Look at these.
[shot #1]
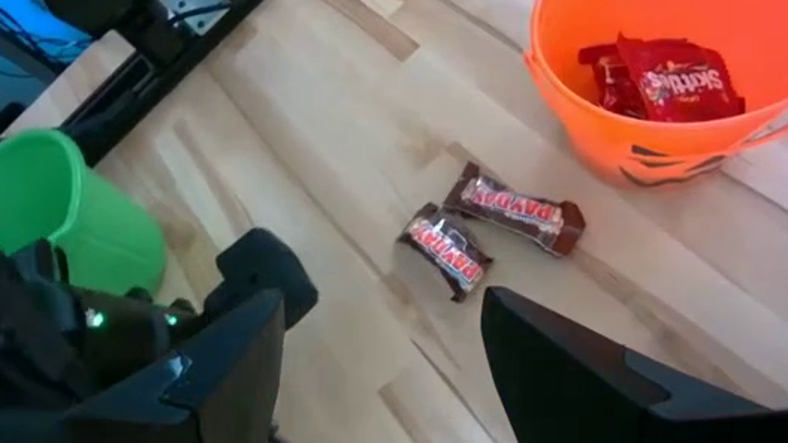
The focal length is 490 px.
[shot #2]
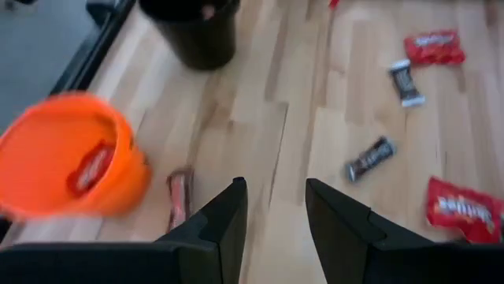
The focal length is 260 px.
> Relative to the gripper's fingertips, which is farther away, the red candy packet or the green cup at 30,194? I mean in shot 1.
the green cup
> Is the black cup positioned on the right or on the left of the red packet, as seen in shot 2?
left
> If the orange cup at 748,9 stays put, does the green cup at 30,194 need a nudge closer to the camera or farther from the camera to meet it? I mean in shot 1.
closer
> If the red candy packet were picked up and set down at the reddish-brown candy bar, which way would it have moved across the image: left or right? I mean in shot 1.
left
